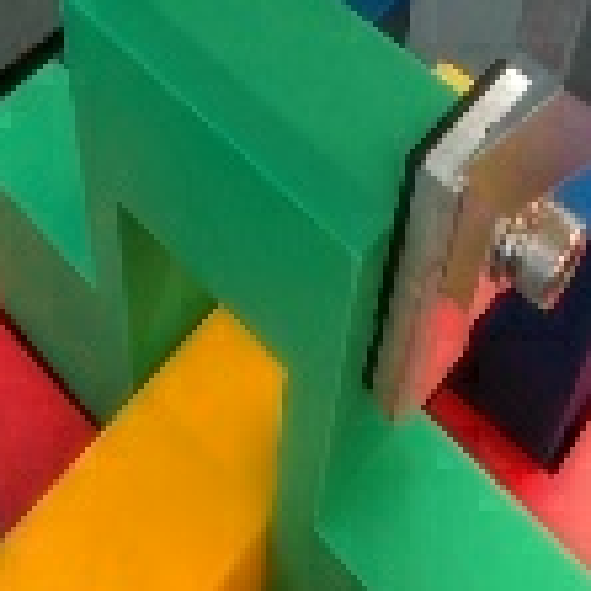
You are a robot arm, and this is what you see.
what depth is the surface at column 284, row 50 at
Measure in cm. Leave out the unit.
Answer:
14.0
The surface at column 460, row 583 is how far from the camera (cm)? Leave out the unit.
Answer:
15.8
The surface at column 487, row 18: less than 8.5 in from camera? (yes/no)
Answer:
no
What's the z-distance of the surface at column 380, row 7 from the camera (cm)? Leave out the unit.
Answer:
20.6
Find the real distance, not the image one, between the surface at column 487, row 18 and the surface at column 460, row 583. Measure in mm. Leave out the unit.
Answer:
275
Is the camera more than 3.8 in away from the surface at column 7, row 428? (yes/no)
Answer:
yes
